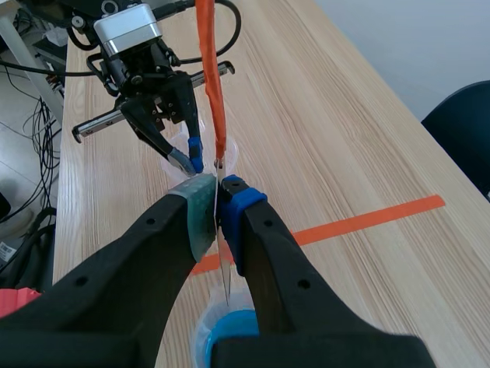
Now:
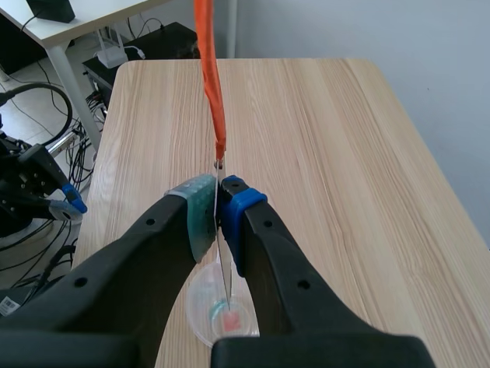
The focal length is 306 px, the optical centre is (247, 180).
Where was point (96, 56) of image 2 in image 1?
[45, 37]
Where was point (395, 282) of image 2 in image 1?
[341, 149]
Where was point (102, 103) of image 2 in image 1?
[59, 84]
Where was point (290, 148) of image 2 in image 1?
[240, 67]
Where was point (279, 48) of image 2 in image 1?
hidden
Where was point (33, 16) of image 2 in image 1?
out of view
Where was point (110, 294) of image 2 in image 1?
on the gripper
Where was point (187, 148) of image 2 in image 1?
hidden
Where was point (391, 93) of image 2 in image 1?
[324, 15]
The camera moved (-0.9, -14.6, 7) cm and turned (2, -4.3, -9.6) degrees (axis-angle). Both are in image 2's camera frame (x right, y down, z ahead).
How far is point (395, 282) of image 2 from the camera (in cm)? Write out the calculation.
Same point in image 1: (341, 149)
Lens distortion: small
With the camera's turn undone = (341, 149) rotated by (-2, 4.3, 9.6) degrees = (370, 177)
Shift in y = 177 - 282 = -105 px
Pixels from centre = 177 - 180 = -3 px
Depth = (focal length × move down - pixels from centre × move ahead) / shift = (306 × (-14.6) - (-3) × 7) / (-105) = (-4467.6 - (-21)) / (-105) = -4446.6 / (-105) = 42.3 cm
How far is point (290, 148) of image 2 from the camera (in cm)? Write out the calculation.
Same point in image 1: (240, 67)
Lens distortion: small
With the camera's turn undone = (240, 67) rotated by (-2, 4.3, 9.6) degrees = (281, 81)
Shift in y = 81 - 148 = -67 px
Pixels from centre = 81 - 180 = -99 px
Depth = (focal length × move down - pixels from centre × move ahead) / shift = (306 × (-14.6) - (-99) × 7) / (-67) = (-4467.6 - (-693)) / (-67) = -3774.6 / (-67) = 56.3 cm
